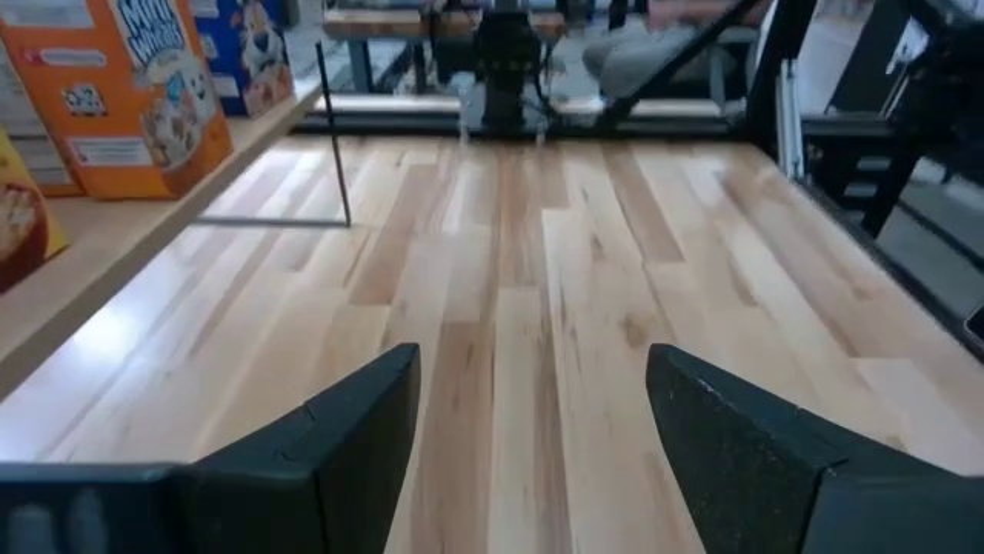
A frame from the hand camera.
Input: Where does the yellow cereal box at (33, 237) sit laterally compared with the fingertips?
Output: 199 millimetres to the left or so.
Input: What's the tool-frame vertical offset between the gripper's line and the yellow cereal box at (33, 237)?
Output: A correction of 3 millimetres up.
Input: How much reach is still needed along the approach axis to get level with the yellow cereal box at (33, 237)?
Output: Looks like 98 millimetres.
